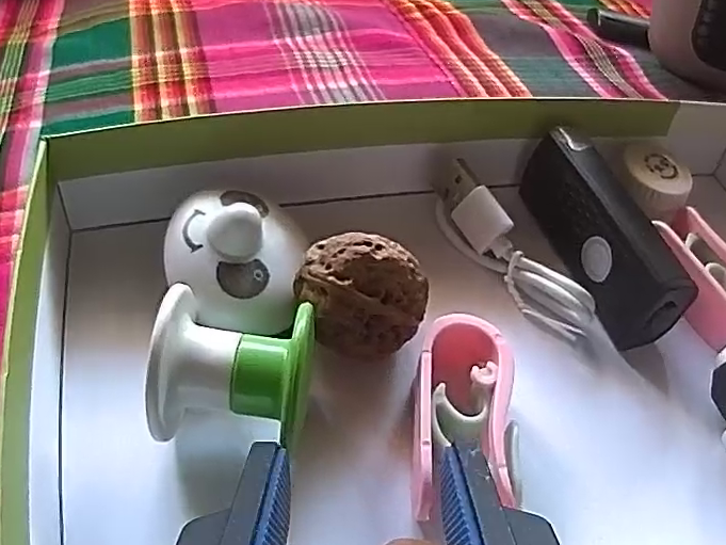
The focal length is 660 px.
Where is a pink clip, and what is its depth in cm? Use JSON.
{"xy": [466, 355], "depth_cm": 14.8}
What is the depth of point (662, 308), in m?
0.158
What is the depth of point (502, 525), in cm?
9.0
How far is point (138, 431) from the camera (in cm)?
14.2
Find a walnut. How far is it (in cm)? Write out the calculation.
Location: (365, 287)
Opposite edges: (301, 267), (420, 321)
Size in pixels = sqrt((420 - 301)^2 + (321 - 267)^2) = 131 px
Physical size ≈ 3.0 cm
Depth = focal length * physical size / size in pixels = 660 * 3.0 / 131 = 15.1 cm
